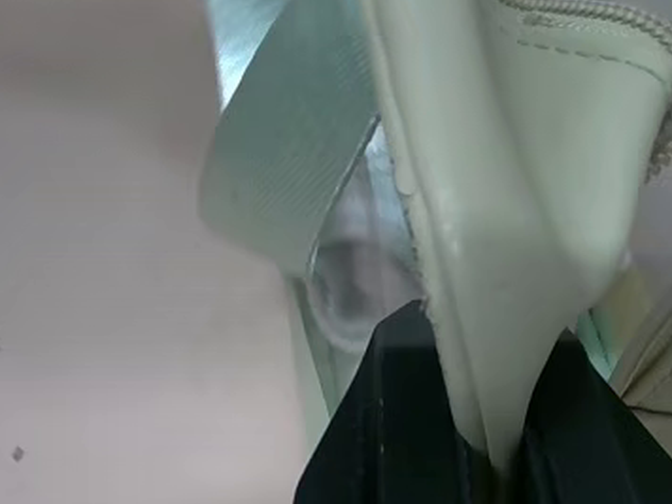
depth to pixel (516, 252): 63 millimetres
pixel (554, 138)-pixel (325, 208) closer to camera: pixel (554, 138)
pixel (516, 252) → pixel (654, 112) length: 23 millimetres
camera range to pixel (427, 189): 63 millimetres
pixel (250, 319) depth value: 212 millimetres
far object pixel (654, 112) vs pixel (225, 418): pixel (225, 418)
